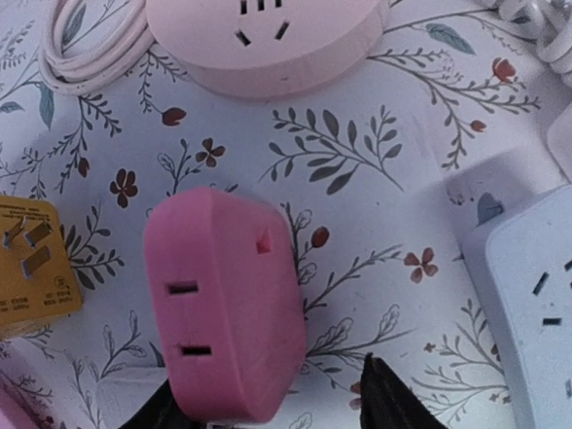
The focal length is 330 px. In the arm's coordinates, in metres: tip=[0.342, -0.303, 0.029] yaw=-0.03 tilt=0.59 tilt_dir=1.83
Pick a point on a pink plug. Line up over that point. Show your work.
Pink plug: pixel (227, 308)
Spot straight below the gripper: (283, 373)
Offset right in the picture: about -0.003 m
Offset up in the picture: about 0.028 m
Picture right, in the arm's axes = (cos(yaw), sin(yaw)) = (cos(-0.03), sin(-0.03)) = (1.000, -0.030)
Picture up, in the arm's axes = (-sin(yaw), cos(yaw)) = (0.030, 1.000)
Move = offset right * picture right + offset up * picture up = -0.003 * (1.000, -0.030) + 0.028 * (0.030, 1.000) = (-0.002, 0.028) m
Goal = tip + move = (0.342, -0.303) + (-0.002, 0.028) = (0.340, -0.275) m
Distance to move = sqrt((-0.002)^2 + 0.028^2) = 0.028 m
Lined up before the move (within 0.02 m)? 0.028 >= 0.02, so no
